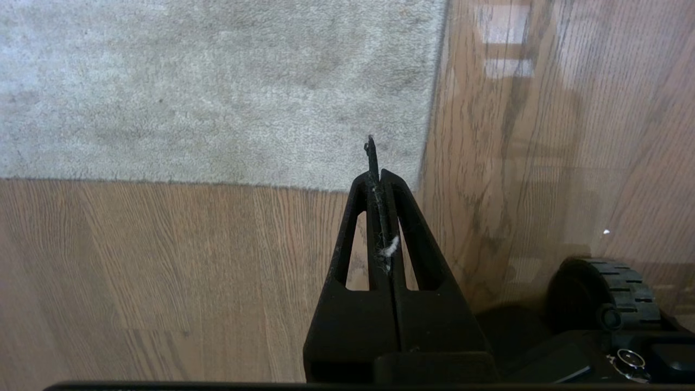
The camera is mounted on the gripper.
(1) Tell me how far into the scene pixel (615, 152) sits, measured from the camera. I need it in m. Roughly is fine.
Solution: About 0.46 m.
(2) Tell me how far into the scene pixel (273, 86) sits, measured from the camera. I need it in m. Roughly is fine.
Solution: About 0.42 m.
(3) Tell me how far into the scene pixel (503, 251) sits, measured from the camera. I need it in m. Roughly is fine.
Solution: About 0.53 m.
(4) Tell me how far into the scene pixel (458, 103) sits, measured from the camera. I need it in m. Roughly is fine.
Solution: About 0.44 m.
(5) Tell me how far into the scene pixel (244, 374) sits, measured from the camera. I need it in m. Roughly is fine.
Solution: About 0.65 m.
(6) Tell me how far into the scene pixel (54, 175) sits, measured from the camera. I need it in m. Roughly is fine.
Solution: About 0.49 m.
